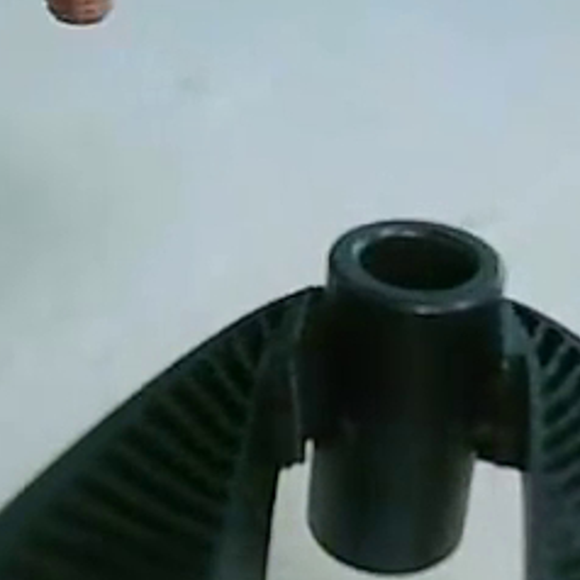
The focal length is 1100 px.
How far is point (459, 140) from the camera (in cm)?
40.5
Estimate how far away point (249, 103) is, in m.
0.405
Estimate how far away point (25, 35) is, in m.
0.427
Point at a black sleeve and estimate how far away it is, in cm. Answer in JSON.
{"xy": [408, 393], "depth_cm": 12.0}
